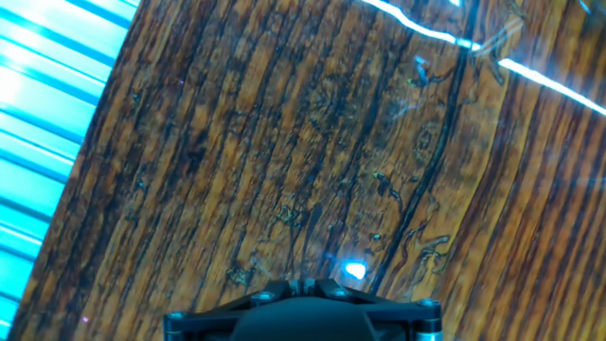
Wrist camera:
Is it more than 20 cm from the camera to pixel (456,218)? yes
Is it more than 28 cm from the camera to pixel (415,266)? yes
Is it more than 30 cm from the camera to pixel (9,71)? yes
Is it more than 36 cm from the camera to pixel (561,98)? yes
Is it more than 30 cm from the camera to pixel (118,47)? yes
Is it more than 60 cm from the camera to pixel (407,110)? no
